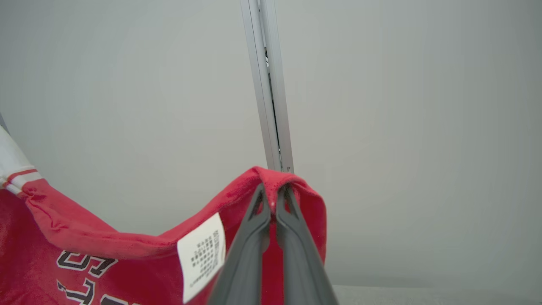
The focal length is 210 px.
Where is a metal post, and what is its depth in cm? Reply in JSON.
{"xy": [266, 85], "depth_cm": 52.6}
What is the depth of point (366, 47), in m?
0.449
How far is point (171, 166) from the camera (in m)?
0.635
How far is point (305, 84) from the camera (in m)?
0.503
